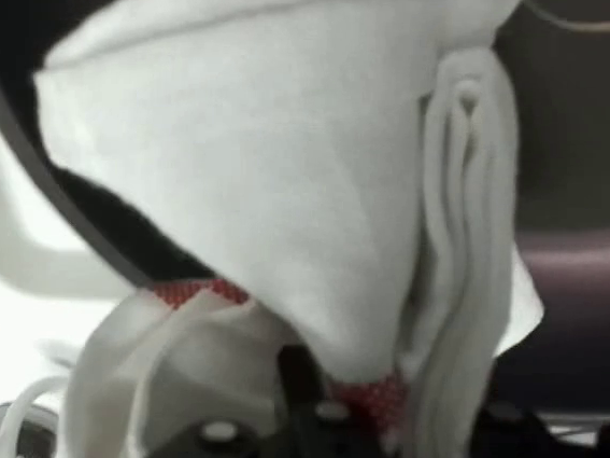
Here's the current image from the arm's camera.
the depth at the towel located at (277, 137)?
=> approx. 14.7 centimetres
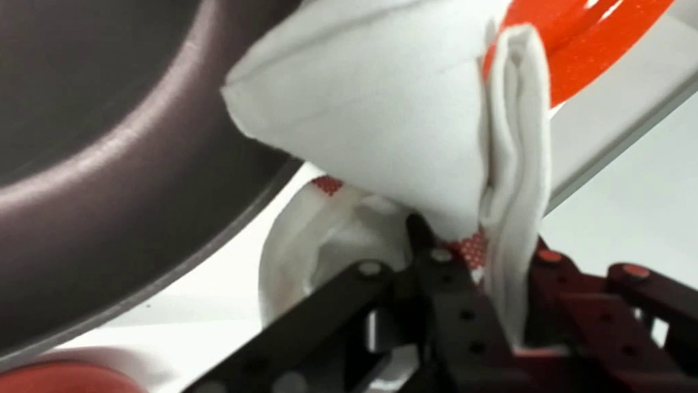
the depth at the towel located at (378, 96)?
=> approx. 13.7 centimetres
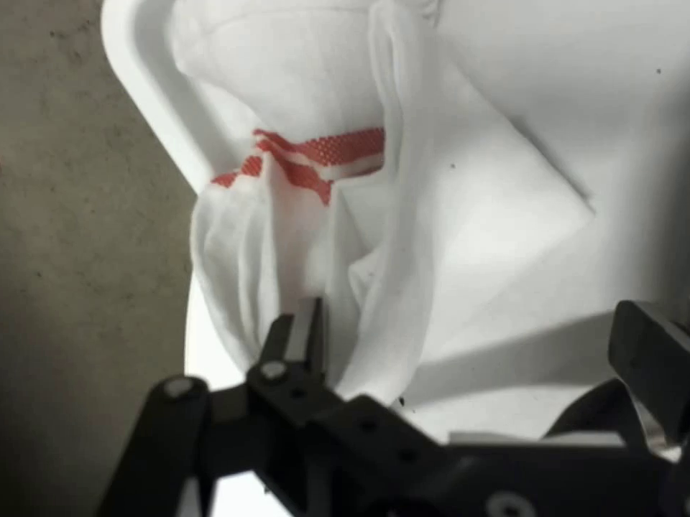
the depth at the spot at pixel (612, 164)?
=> approx. 22.8 centimetres
